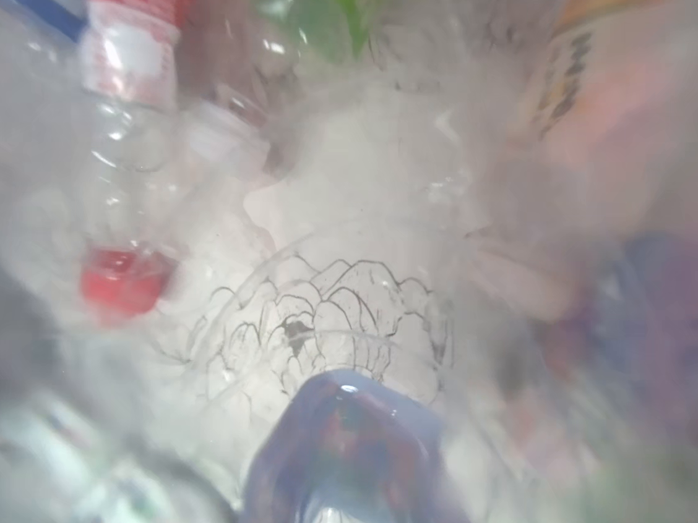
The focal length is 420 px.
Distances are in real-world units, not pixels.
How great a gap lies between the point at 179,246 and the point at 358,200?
89 mm

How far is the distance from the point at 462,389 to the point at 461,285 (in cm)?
4.5

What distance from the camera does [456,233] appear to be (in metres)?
0.192

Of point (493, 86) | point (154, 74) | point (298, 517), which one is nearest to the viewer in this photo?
point (298, 517)

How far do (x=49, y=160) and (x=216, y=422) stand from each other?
0.475 ft

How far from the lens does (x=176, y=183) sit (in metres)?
0.205

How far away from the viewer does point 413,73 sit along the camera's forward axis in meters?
0.195

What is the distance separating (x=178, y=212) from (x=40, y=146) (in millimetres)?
75

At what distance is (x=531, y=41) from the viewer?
190 mm

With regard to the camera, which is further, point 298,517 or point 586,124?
point 586,124

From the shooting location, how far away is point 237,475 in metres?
0.201

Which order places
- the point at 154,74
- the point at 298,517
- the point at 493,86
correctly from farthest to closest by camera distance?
1. the point at 493,86
2. the point at 154,74
3. the point at 298,517

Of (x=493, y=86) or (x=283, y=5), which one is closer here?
(x=283, y=5)

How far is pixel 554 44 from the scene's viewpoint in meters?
0.165

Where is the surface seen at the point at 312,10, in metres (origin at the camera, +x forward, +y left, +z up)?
(0.148, 0.012, 0.079)

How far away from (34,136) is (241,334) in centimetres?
13.5

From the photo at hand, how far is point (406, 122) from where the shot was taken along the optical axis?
195 millimetres

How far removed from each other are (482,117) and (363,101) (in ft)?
0.179

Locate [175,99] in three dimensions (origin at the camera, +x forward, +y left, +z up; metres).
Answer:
(0.151, 0.060, 0.052)

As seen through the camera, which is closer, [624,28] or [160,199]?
[624,28]

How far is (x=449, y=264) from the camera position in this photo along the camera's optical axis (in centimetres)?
19.2

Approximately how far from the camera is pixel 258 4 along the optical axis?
150 millimetres

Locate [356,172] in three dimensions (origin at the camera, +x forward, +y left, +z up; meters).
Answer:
(0.197, -0.004, 0.038)
